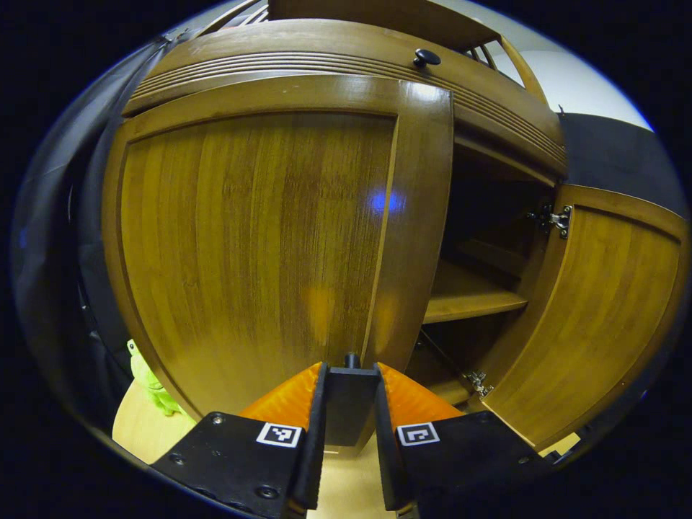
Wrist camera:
Of point (227, 121) and point (524, 268), the camera is farther from point (524, 268).
The camera's distance to point (229, 104) comes out to 9.5 centimetres.
Checking point (267, 277) against point (487, 295), the farther from the camera turns out to be point (487, 295).
The range from the camera to point (394, 241) is 12.3 centimetres.
A string stretched from point (352, 200) to point (487, 295) would measure 25.5 centimetres.
From the lens, point (352, 200) is about 11.8 centimetres away.
